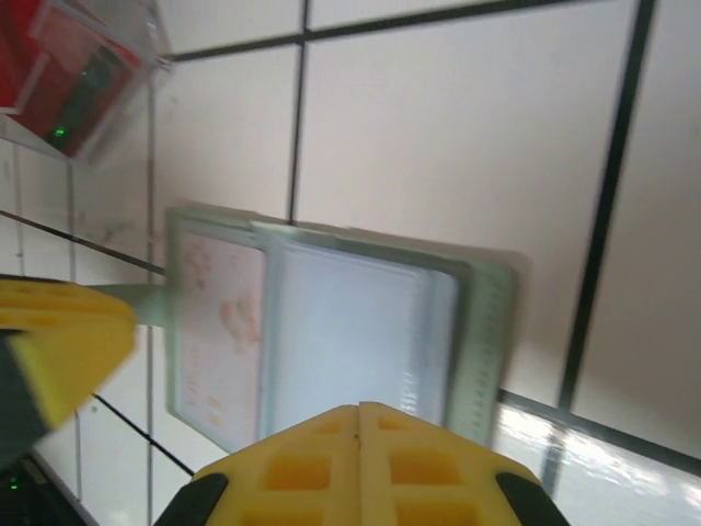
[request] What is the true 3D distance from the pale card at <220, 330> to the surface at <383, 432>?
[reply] 12 centimeters
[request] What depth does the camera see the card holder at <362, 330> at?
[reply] 14 centimeters
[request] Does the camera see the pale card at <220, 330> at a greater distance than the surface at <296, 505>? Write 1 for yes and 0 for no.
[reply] 1
